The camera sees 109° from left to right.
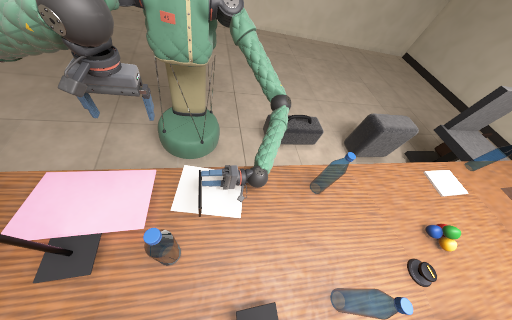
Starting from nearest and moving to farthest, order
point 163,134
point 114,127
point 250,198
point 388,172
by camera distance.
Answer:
point 250,198
point 388,172
point 163,134
point 114,127

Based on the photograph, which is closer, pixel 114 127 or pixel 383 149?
pixel 114 127

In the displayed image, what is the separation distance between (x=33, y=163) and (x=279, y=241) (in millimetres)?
1856

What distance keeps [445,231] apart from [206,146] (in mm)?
1550

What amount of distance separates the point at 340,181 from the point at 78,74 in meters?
0.993

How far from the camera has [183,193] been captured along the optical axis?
0.723 m

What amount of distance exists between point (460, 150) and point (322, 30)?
10.816 feet

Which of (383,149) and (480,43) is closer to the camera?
(383,149)

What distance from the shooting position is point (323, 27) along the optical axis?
12.309ft

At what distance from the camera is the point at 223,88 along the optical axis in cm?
233.6

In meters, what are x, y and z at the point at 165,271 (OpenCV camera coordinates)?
(-0.281, 0.347, 0.577)

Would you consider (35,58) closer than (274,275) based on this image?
No

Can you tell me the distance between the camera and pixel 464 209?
1031mm

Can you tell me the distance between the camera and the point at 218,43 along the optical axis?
2933 mm

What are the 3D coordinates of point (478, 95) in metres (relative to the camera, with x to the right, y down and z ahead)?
(4.010, -1.163, 3.348)

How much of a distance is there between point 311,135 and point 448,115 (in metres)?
3.285

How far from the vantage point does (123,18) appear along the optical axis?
2712 millimetres

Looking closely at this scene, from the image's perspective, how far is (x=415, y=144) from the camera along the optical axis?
2.610 meters

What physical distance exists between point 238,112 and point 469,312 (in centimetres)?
210.2

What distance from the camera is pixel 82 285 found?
518 mm

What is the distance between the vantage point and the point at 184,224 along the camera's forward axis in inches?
26.16

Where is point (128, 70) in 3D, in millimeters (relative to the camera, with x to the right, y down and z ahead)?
(-256, -180, 373)

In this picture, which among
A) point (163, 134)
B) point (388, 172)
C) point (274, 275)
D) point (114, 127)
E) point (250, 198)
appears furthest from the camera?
point (114, 127)
